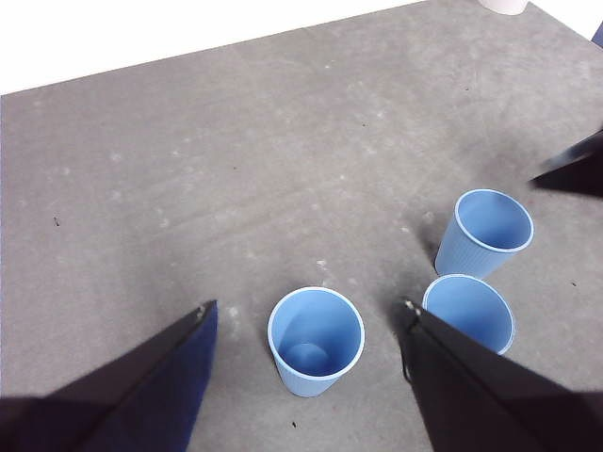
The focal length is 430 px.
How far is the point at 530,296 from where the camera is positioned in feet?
1.76

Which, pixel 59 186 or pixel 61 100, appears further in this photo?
pixel 61 100

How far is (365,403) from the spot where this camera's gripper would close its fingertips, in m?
0.35

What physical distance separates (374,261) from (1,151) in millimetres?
537

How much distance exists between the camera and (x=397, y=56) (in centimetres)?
82.5

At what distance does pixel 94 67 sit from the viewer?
708 mm

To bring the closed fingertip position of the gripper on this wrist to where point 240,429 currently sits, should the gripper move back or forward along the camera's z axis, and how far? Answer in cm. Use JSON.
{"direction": "forward", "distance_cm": 28.5}

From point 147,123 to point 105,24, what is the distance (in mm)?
168

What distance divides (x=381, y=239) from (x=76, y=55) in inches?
21.81

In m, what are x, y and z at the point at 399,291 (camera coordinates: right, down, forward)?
(0.112, 0.080, 0.524)

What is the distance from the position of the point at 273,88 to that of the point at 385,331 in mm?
456

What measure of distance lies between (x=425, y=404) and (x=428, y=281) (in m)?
0.44

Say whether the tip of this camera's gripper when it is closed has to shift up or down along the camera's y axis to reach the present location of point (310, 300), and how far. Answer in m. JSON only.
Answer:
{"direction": "down", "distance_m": 0.043}

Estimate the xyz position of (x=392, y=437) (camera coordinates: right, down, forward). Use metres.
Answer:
(0.083, 0.209, 0.425)

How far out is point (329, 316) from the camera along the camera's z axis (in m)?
0.42

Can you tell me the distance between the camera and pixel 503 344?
364mm

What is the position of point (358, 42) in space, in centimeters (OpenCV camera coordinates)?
(9.8, -36.2, 84.4)

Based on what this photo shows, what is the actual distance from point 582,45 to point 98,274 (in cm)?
102.3

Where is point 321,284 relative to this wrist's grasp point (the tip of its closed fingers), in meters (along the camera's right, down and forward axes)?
(0.016, 0.044, 0.387)

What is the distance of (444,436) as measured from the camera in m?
0.10

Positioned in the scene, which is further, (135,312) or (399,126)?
(399,126)

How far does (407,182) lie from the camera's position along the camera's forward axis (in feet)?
2.08

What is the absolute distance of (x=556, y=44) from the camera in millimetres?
901

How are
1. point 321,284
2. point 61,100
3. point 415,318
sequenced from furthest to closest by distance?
point 61,100 > point 321,284 > point 415,318

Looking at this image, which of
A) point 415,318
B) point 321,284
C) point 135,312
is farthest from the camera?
point 321,284

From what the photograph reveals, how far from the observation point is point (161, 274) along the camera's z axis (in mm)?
509

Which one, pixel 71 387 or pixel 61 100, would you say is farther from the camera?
pixel 61 100
